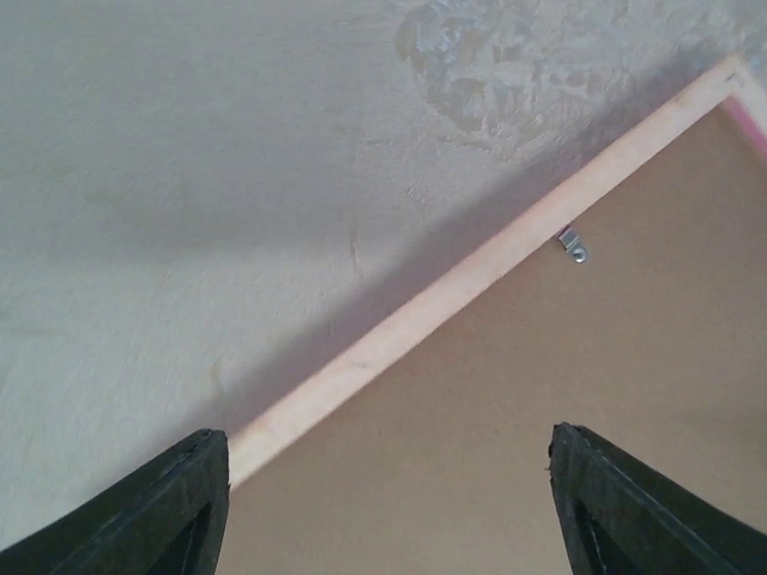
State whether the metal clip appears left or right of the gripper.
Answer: The metal clip? right.
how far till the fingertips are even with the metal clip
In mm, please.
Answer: The metal clip is 124 mm ahead.
